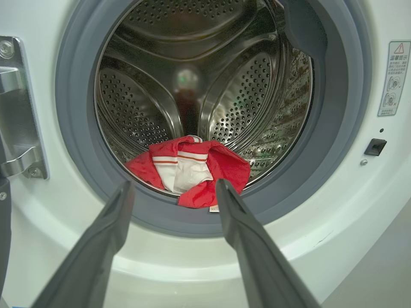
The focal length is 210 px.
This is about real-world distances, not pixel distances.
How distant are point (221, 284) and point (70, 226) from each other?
237 mm

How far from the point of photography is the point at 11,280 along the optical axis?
24.9cm

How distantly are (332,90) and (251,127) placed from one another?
319 millimetres

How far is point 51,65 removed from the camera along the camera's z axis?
15.3cm

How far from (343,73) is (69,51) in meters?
0.247

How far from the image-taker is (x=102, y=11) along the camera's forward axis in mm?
142

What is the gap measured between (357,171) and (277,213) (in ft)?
0.350

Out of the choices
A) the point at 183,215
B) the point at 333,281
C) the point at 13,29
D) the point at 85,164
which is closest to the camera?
the point at 13,29

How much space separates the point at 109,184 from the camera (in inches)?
8.78

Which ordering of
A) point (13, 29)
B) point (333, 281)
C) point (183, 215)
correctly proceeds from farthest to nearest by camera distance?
1. point (333, 281)
2. point (183, 215)
3. point (13, 29)

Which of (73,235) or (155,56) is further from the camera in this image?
(155,56)

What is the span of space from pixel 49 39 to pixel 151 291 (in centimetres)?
34.6

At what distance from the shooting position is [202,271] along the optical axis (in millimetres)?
314

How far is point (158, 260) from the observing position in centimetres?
29.8

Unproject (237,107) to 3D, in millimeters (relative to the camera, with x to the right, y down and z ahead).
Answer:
(76, -116, 527)

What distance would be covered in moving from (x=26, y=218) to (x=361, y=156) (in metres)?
0.386

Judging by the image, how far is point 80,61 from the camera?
0.155 m

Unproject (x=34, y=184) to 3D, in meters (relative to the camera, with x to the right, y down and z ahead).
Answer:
(-0.180, 0.033, 0.200)

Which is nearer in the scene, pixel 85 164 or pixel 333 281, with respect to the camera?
pixel 85 164

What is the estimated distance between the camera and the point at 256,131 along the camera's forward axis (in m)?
0.559

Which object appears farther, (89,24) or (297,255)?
(297,255)

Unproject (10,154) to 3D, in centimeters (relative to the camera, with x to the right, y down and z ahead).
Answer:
(-16.9, 0.1, 16.1)

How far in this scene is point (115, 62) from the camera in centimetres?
42.2
